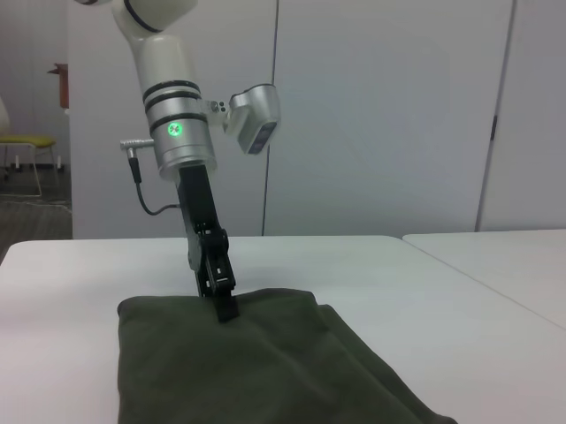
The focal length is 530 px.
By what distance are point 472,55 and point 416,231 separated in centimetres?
32.5

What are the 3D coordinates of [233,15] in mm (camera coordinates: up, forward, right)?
(348, 942, -96)

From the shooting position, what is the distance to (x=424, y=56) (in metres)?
0.925

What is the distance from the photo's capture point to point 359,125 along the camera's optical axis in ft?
3.173

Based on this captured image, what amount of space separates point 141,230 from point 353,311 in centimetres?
59.7

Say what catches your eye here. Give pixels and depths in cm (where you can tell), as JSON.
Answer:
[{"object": "shirt", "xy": [265, 363], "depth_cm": 39.2}, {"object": "yellow chair", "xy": [30, 140]}]

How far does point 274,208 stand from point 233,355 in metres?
0.634

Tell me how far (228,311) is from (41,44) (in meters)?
4.532

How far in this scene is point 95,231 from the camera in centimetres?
107.2

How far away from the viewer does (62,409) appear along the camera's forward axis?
377 mm

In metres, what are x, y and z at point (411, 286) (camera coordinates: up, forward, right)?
(-0.092, 0.681, 0.157)

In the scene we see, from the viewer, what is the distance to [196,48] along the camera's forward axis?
95.9 centimetres

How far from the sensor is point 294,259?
0.751 metres

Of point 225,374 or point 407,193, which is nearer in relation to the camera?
point 225,374

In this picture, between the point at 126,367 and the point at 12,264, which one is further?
the point at 12,264

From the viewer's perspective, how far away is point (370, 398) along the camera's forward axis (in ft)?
1.217

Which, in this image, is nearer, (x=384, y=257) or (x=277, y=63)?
(x=384, y=257)

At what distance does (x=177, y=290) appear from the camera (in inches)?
23.87
